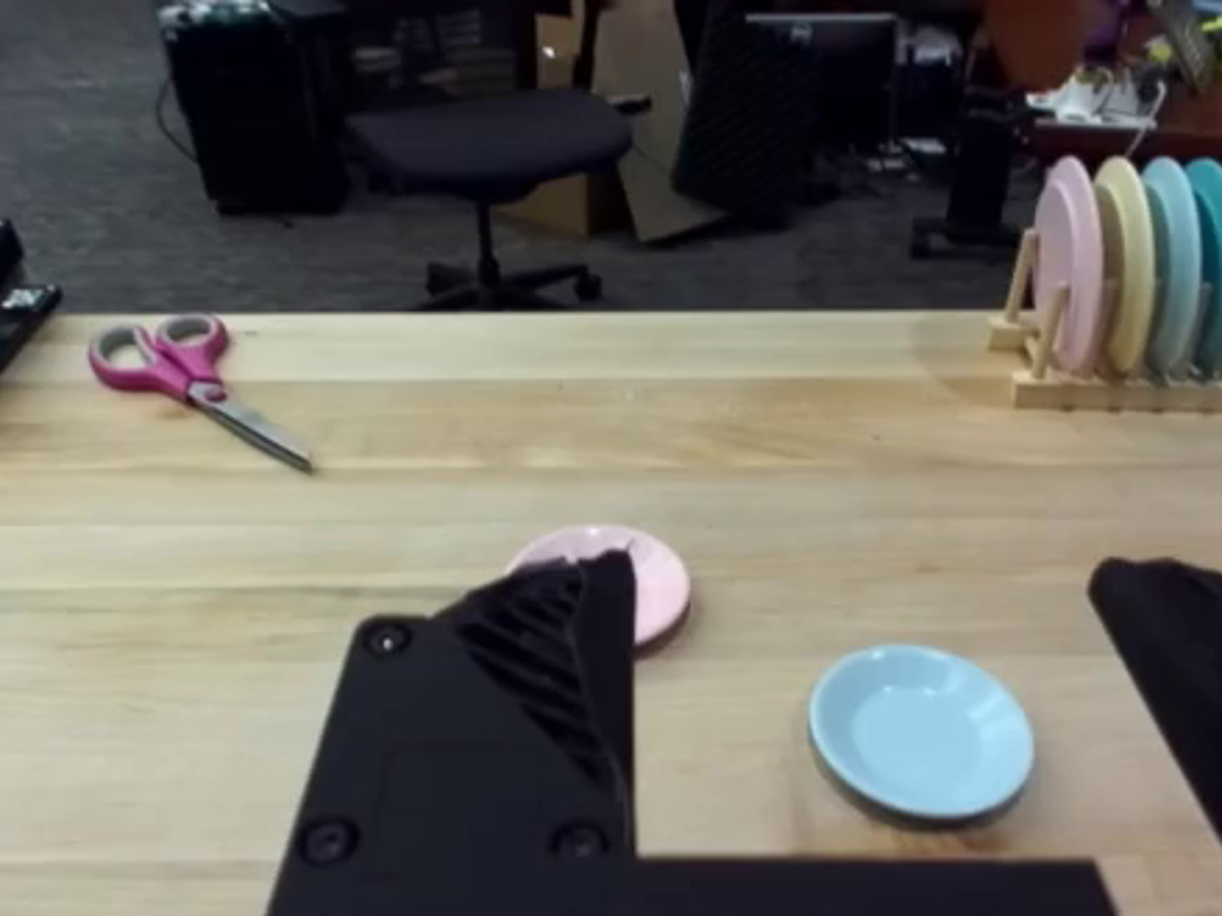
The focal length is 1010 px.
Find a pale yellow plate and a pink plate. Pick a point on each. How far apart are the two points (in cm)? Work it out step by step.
Pale yellow plate: pixel (1125, 210), depth: about 50.7 cm
Pink plate: pixel (1070, 260), depth: about 52.2 cm
Difference across the image: about 3.1 cm
Depth difference = 52.2 - 50.7 = 1.5 cm
Straight-line distance = sqrt(difference across the image^2 + depth difference^2) = sqrt(3.1^2 + 1.5^2) = 3.4 cm
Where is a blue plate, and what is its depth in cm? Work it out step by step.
Position in the image: (914, 719)
Edge pixels: (811, 733), (1031, 733)
Apparent span = 1031 - 811 = 220 px
Real span: about 7.9 cm
Distance from the camera = focal length * real span / apparent span = 1010 * 7.9 / 220 = 36.3 cm
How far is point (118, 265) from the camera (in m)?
2.747
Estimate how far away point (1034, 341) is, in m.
0.603
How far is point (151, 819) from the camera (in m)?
0.348
